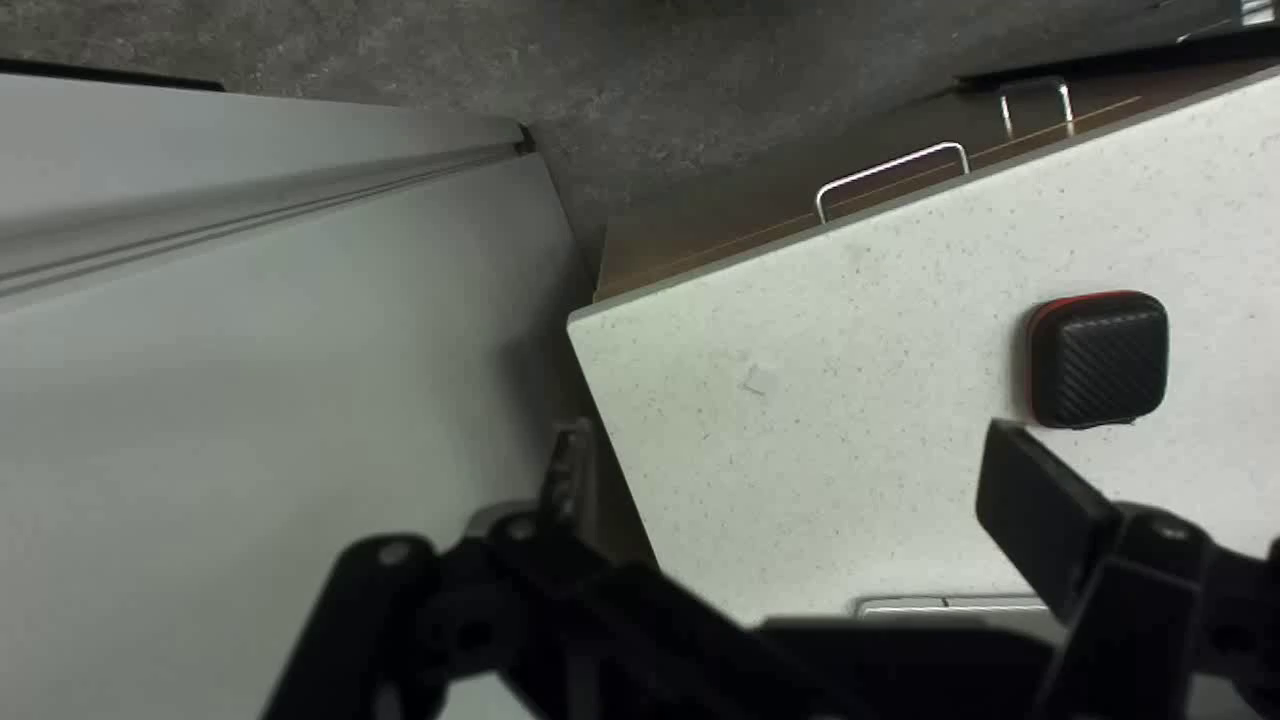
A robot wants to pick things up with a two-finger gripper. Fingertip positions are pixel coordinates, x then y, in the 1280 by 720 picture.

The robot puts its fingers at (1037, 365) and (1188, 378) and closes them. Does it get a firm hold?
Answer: No

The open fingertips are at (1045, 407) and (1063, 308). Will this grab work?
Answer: No

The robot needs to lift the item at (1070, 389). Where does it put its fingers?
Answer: [[1042, 431], [1066, 282]]

